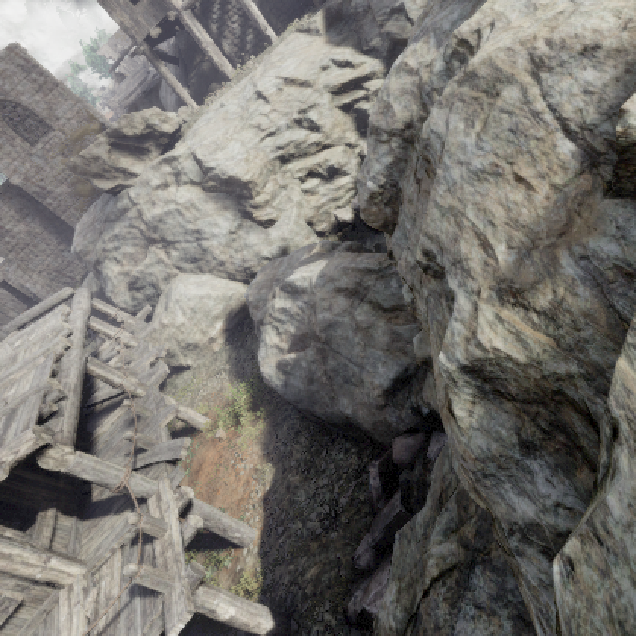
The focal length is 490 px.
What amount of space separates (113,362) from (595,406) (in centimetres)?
1817

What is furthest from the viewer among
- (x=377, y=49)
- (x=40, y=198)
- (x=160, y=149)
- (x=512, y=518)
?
(x=40, y=198)

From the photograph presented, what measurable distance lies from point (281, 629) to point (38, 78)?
1220 inches

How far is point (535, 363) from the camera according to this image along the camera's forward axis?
2.61 m

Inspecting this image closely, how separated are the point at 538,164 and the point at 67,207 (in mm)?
33709

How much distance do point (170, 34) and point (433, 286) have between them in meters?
24.0

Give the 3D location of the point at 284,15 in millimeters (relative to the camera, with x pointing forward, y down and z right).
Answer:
(20428, -13236, -1401)

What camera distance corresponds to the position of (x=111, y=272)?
21041 mm

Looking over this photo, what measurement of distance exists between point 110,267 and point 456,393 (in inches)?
801

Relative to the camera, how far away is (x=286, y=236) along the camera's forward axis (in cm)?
1673

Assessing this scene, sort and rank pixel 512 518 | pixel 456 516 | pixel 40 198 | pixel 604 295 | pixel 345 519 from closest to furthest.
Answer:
pixel 604 295 < pixel 512 518 < pixel 456 516 < pixel 345 519 < pixel 40 198

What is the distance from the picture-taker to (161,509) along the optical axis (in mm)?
9918

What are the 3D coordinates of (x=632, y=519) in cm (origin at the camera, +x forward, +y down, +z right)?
(141, 60, 94)

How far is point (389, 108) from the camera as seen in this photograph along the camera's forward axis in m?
5.45

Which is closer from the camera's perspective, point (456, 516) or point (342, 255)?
point (456, 516)

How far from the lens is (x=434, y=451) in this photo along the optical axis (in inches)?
301

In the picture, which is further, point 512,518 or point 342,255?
point 342,255

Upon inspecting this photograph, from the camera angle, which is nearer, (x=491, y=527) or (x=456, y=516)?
(x=491, y=527)

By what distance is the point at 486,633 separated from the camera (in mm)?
4390

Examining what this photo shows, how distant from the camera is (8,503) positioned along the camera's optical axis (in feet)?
36.4

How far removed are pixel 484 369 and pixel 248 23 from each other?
2257 cm

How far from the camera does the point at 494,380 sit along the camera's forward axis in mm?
2940

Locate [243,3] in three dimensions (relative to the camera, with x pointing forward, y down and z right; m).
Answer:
(18.36, -12.28, -2.84)
